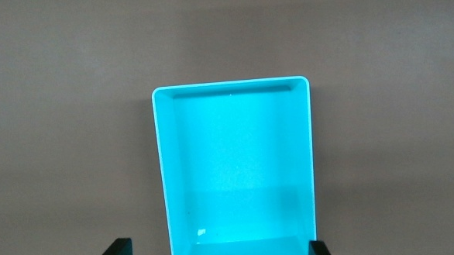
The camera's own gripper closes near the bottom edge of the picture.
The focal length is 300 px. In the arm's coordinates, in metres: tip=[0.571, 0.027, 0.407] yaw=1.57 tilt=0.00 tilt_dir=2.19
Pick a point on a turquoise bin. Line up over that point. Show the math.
Turquoise bin: pixel (235, 138)
Going straight down, the gripper lands at: (234, 145)
Gap right in the picture ≈ 0.002 m
Gap up in the picture ≈ 0.013 m
Picture right, in the arm's axes = (cos(yaw), sin(yaw)) = (cos(1.57), sin(1.57)) = (0.001, 1.000)
Picture up, in the arm's axes = (-sin(yaw), cos(yaw)) = (-1.000, 0.001)
Move = gap right × picture right + gap up × picture up = 0.002 × (0.001, 1.000) + 0.013 × (-1.000, 0.001) = (-0.013, 0.002) m
New position = tip + move = (0.571, 0.027) + (-0.013, 0.002) = (0.558, 0.029) m
Length of the move = √((-0.013)² + 0.002²) = 0.013 m
Already lined up (within 0.02 m)? 0.013 < 0.02, so yes
